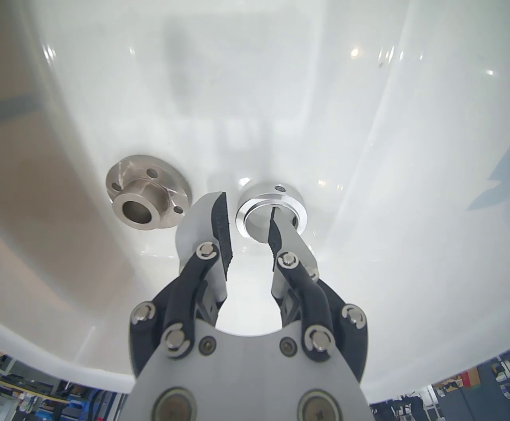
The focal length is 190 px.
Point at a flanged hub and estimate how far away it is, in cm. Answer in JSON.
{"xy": [148, 197], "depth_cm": 11.0}
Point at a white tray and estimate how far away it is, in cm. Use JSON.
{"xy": [358, 119], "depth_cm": 10.1}
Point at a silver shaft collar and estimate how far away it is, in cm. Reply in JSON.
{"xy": [271, 189], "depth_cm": 12.1}
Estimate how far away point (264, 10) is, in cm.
7.5
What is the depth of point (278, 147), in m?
0.11
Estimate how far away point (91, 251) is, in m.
0.13
